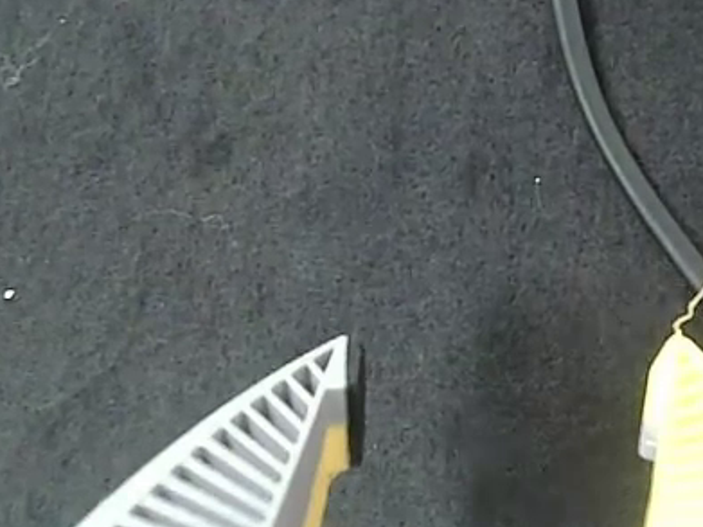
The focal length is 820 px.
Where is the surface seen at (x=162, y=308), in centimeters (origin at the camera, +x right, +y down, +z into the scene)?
(-4.0, 0.9, 17.6)

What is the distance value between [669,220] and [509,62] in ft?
0.146

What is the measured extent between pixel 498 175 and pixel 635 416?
5.1 centimetres

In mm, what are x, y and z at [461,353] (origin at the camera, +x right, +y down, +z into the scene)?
(21, 17, 155)

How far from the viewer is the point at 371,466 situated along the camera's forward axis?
156mm

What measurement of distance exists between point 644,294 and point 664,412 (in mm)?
46

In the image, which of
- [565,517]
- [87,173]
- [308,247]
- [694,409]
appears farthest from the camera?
[87,173]

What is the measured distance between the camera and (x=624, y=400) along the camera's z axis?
0.472ft

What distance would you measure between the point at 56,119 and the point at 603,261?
0.419ft

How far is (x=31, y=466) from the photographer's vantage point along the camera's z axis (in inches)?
7.06

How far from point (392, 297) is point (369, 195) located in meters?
0.022

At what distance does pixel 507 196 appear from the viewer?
6.17 inches

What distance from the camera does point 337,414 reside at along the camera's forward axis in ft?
0.374

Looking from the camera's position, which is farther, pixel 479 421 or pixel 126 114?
pixel 126 114

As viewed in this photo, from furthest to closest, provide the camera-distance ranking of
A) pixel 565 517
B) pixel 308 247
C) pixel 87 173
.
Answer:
pixel 87 173 → pixel 308 247 → pixel 565 517

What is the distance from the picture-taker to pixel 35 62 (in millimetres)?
198

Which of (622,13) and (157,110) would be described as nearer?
(622,13)

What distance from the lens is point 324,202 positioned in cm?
16.9

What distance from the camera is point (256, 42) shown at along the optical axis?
180mm

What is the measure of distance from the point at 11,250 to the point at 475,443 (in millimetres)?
113

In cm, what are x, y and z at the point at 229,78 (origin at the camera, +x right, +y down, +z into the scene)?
(-2.7, -4.1, 18.1)

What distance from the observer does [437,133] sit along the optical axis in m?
0.163

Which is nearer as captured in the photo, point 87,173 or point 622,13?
point 622,13
